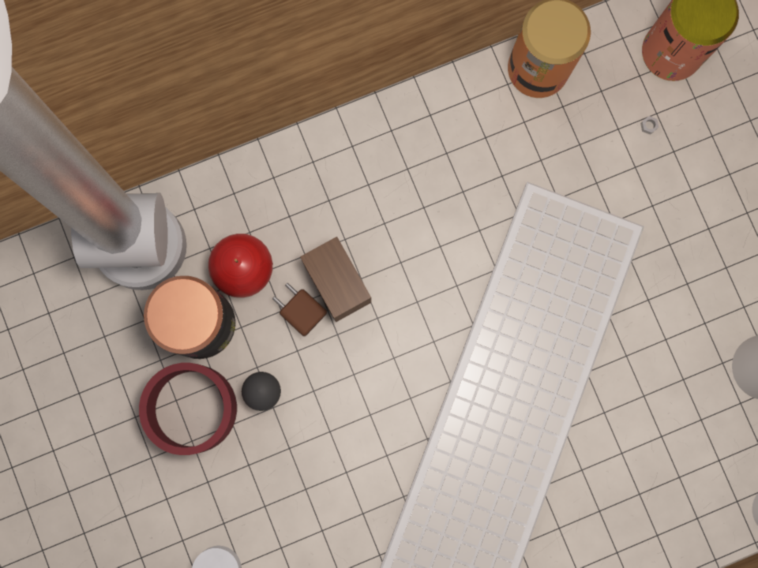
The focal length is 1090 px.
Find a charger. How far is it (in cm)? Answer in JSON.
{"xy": [302, 311], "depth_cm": 111.8}
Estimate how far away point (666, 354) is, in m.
1.134
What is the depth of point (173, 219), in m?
1.112
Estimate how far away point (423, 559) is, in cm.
109.1
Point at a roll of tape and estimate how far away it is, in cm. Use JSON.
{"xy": [151, 409], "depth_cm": 109.9}
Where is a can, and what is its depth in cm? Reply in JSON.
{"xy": [688, 36], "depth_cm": 105.0}
